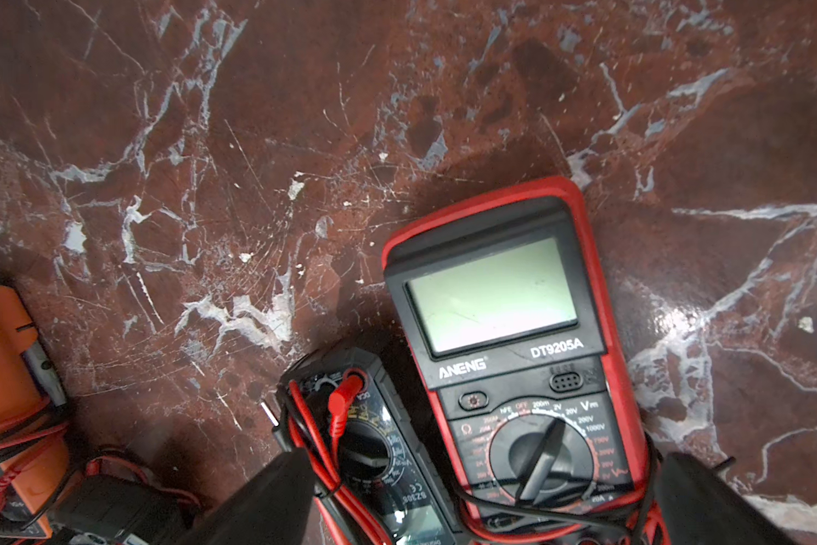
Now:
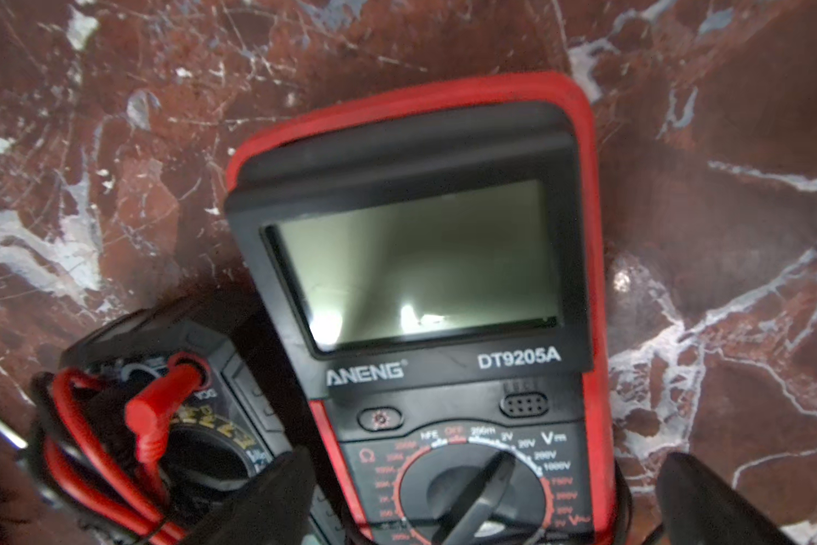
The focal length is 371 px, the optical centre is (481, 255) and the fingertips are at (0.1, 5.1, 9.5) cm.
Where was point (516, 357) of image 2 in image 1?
[555, 347]
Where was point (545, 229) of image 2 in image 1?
[562, 265]
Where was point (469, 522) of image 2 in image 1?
[538, 474]
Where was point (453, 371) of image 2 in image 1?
[516, 361]
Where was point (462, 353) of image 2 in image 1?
[521, 348]
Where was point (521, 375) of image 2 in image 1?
[560, 360]
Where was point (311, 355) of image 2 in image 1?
[430, 359]
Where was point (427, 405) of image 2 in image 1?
[502, 387]
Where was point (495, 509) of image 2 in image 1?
[555, 463]
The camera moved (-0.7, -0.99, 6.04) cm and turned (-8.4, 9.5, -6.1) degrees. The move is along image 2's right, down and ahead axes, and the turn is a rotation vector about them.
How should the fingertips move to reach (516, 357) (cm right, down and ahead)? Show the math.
Match in image 1: (555, 347)
Lens distortion: small
With the camera's turn undone = (555, 347) rotated by (8.4, -9.5, 6.1) degrees = (485, 294)
Parallax in y = 294 - 357 = -63 px
Pixels from centre = 294 - 255 = 39 px
Depth = (focal length * move down - pixels from centre * move ahead) / parallax = (371 * (-0.99) - 39 * 6.04) / (-63) = (-367.29 - 235.56) / (-63) = -602.85 / (-63) = 9.6 cm
Right of the camera: about 0.9 cm
Down from the camera: about 2.4 cm
From the fingertips = (right, down, depth) - fingertips = (0.9, 2.4, 9.6) - (0.1, 5.1, 9.5) = (0.8, -2.7, 0.1) cm
Would closing now pinch that exact spot? no
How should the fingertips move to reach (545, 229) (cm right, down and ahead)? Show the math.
Match in image 1: (562, 265)
Lens distortion: small
With the camera's turn undone = (562, 265) rotated by (8.4, -9.5, 6.1) degrees = (501, 216)
Parallax in x = 501 - 545 = -44 px
Pixels from centre = 501 - 481 = 20 px
Depth = (focal length * move right - pixels from centre * move ahead) / parallax = (371 * (-0.7) - 20 * 6.04) / (-44) = (-259.7 - 120.8) / (-44) = -380.5 / (-44) = 8.6 cm
Right of the camera = (x - centre x) * depth / focal length = (545 - 481) * 8.6 / 371 = 1.5 cm
Down from the camera = (y - centre y) * depth / focal length = (229 - 255) * 8.6 / 371 = -0.6 cm
From the fingertips = (right, down, depth) - fingertips = (1.5, -0.6, 8.6) - (0.1, 5.1, 9.5) = (1.4, -5.7, -0.9) cm
Would closing now pinch that exact spot? no
